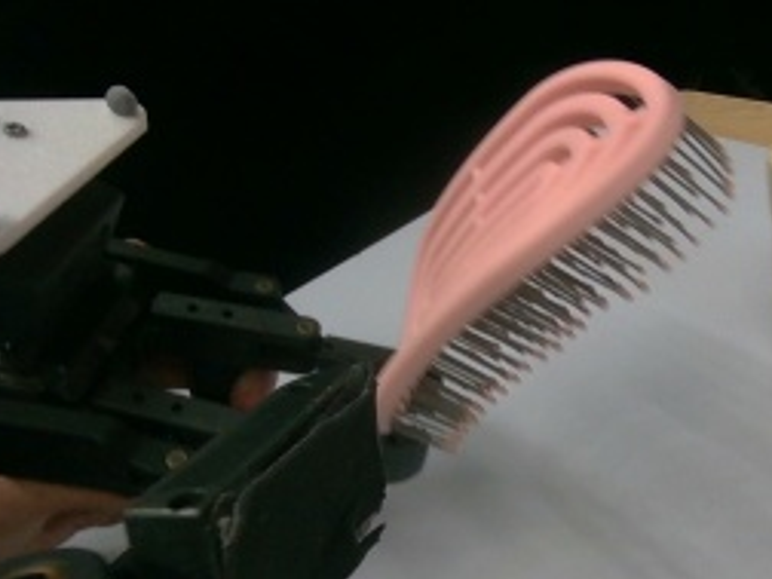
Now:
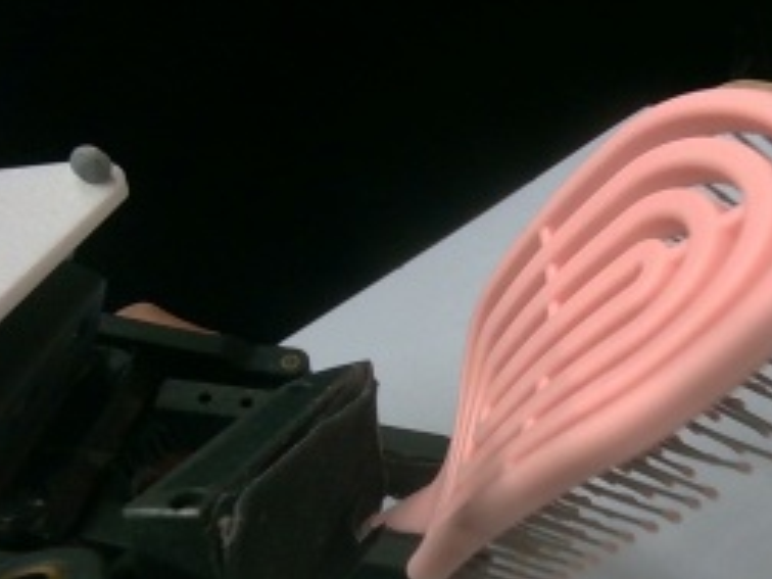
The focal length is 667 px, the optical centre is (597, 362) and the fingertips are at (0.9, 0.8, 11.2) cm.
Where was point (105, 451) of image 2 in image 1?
[112, 339]
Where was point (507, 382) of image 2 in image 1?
[444, 279]
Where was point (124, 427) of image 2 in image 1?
[127, 322]
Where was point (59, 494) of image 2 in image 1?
[76, 366]
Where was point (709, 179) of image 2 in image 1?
[587, 122]
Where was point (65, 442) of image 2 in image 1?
[82, 327]
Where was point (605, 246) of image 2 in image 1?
[516, 173]
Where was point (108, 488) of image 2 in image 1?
[115, 368]
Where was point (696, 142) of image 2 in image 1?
[581, 97]
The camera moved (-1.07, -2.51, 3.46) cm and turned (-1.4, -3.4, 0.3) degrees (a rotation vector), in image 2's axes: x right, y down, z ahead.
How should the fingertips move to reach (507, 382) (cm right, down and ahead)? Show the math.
Match in image 1: (444, 279)
Lens distortion: small
With the camera's turn undone = (444, 279) rotated by (1.4, 3.4, -0.3) degrees = (484, 264)
Disparity in y = 264 - 382 = -118 px
Pixels from centre = 264 - 362 = -98 px
Depth = (focal length * move down - pixels from centre * move ahead) / disparity = (667 * (-2.51) - (-98) * 3.46) / (-118) = (-1674.17 - (-339.08)) / (-118) = -1335.09 / (-118) = 11.3 cm
Right of the camera = (x - centre x) * depth / focal length = (507 - 597) * 11.3 / 667 = -1.5 cm
Down from the camera = (y - centre y) * depth / focal length = (382 - 362) * 11.3 / 667 = 0.3 cm
From the fingertips = (right, down, depth) - fingertips = (-1.5, 0.3, 11.3) - (0.9, 0.8, 11.2) = (-2.4, -0.5, 0.1) cm
Would closing now pinch that exact spot? maybe
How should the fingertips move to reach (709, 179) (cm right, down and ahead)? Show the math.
Match in image 1: (587, 122)
Lens distortion: small
With the camera's turn undone = (587, 122) rotated by (1.4, 3.4, -0.3) degrees = (625, 103)
Disparity in x = 625 - 709 = -84 px
Pixels from centre = 625 - 597 = 28 px
Depth = (focal length * move right - pixels from centre * move ahead) / disparity = (667 * (-1.07) - 28 * 3.46) / (-84) = (-713.69 - 96.88) / (-84) = -810.57 / (-84) = 9.6 cm
Right of the camera = (x - centre x) * depth / focal length = (709 - 597) * 9.6 / 667 = 1.6 cm
Down from the camera = (y - centre y) * depth / focal length = (179 - 362) * 9.6 / 667 = -2.6 cm
From the fingertips = (right, down, depth) - fingertips = (1.6, -2.6, 9.6) - (0.9, 0.8, 11.2) = (0.7, -3.4, -1.6) cm
Would closing now pinch that exact spot? no
